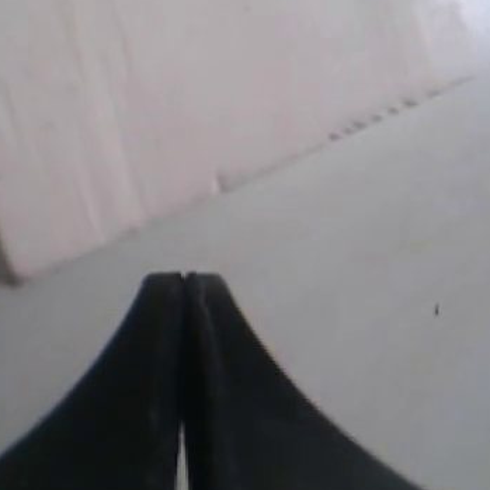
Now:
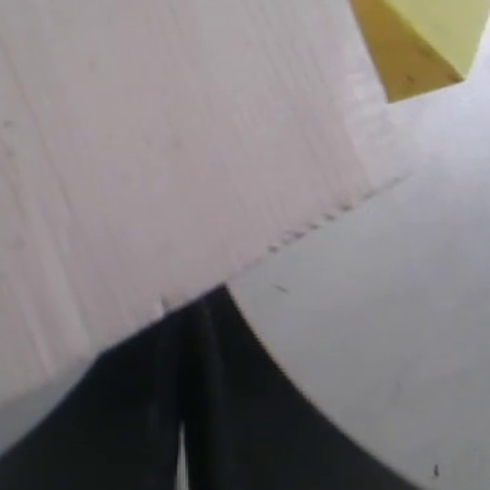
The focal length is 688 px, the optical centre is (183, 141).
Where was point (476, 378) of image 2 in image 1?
[473, 226]
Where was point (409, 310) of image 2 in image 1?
[413, 162]
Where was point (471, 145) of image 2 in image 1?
out of view
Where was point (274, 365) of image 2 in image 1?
on the gripper
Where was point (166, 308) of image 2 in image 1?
moved
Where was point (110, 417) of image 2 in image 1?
on the gripper
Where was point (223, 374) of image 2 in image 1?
on the gripper
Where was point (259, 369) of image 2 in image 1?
on the gripper
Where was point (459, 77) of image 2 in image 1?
out of view
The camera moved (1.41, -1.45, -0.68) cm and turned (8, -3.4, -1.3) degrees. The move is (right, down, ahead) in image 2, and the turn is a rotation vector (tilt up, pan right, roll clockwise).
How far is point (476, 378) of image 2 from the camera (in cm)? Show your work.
In image 1: (473, 226)
Lens distortion: small
Without the rotation = (473, 226) rotated by (-8, 3.4, 1.3) degrees = (528, 337)
Disparity in x = 528 - 476 = 52 px
Pixels from centre = 528 - 183 = 345 px
Depth = (focal length · move right - pixels from centre · move ahead) / disparity = (688 · 1.41 - 345 · (-0.68)) / 52 = (970.08 - (-234.6)) / 52 = 1204.68 / 52 = 23.2 cm
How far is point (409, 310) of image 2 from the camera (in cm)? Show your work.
In image 1: (413, 162)
Lens distortion: small
Without the rotation = (413, 162) rotated by (-8, 3.4, 1.3) degrees = (462, 267)
Disparity in x = 462 - 409 = 53 px
Pixels from centre = 462 - 183 = 279 px
Depth = (focal length · move right - pixels from centre · move ahead) / disparity = (688 · 1.41 - 279 · (-0.68)) / 53 = (970.08 - (-189.72)) / 53 = 1159.8 / 53 = 21.9 cm
